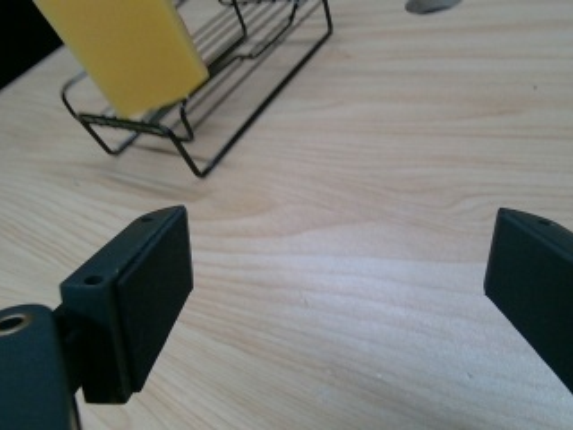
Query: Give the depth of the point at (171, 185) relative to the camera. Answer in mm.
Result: 279
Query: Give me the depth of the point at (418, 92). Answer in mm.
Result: 258
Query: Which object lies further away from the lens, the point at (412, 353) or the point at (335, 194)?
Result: point at (335, 194)
